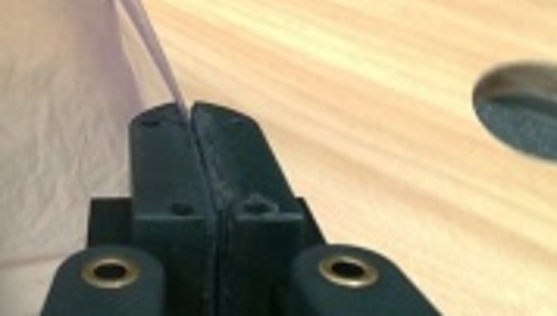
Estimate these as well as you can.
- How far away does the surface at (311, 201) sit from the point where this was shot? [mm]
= 235
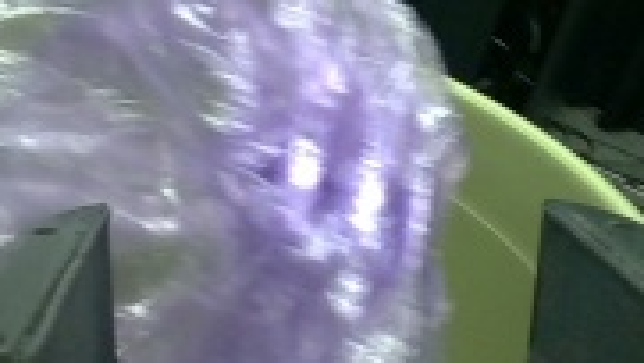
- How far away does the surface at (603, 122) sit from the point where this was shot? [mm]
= 2167
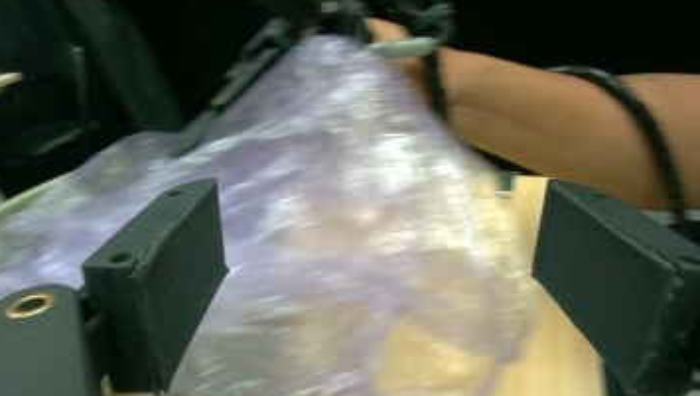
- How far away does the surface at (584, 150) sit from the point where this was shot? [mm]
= 292
